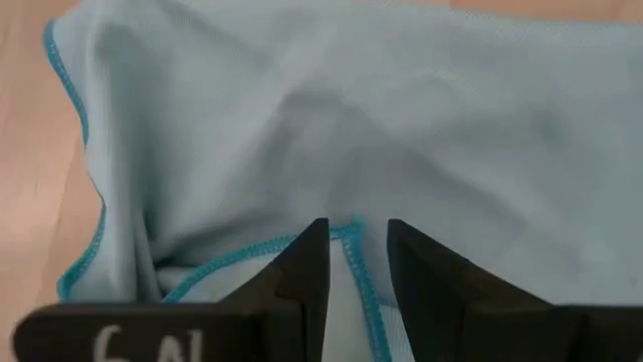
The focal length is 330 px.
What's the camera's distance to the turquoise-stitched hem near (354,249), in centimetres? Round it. 13 centimetres
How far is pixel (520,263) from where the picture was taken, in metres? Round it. 0.12 metres
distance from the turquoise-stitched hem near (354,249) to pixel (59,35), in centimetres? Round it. 17 centimetres
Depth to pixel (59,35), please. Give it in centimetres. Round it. 15 centimetres
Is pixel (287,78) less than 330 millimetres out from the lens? yes
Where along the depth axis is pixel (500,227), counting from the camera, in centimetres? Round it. 12 centimetres
